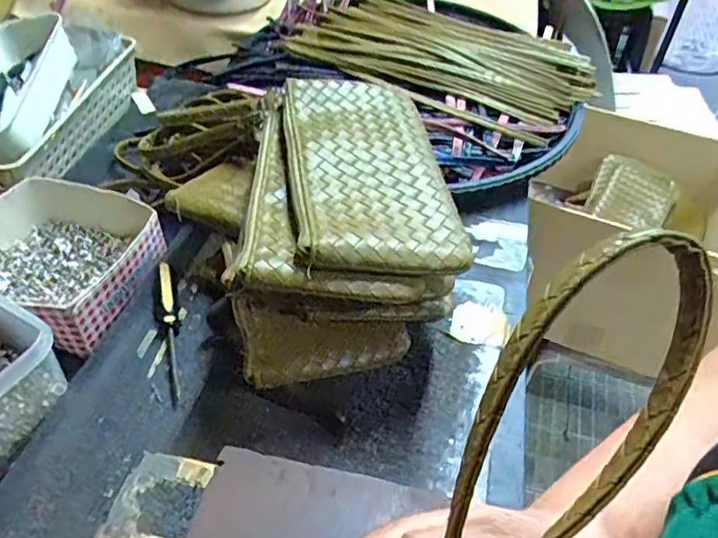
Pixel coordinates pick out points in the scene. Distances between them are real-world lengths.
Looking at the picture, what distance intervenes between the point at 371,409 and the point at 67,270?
1.000ft

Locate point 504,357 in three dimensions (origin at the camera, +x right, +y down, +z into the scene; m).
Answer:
(0.040, 0.024, 0.161)

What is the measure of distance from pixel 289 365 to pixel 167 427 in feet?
0.338

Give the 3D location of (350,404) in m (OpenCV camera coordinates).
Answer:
(-0.006, 0.098, 0.423)

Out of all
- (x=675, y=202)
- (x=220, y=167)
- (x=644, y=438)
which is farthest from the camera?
(x=675, y=202)

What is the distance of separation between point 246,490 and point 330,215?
168 mm

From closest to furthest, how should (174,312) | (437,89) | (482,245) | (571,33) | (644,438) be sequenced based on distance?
(644,438)
(174,312)
(482,245)
(437,89)
(571,33)

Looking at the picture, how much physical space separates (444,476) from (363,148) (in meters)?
0.232

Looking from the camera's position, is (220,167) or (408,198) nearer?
(408,198)

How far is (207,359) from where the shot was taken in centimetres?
44.2

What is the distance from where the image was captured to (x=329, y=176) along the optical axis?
0.397 metres

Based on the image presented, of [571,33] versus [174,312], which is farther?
[571,33]

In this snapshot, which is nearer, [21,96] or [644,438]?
[644,438]

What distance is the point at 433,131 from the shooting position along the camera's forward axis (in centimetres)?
64.8

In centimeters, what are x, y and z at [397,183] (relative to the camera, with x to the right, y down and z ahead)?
(2.6, -5.8, 39.8)

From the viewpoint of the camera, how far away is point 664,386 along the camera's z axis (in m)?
0.170

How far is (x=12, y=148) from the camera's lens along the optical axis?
56.6cm

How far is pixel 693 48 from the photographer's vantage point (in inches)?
87.15

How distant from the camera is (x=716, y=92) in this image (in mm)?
2455

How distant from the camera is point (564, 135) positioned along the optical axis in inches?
26.84

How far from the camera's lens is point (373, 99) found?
46.8cm

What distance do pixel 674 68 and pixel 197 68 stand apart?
7.102 ft

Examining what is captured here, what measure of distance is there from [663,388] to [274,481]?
0.734ft
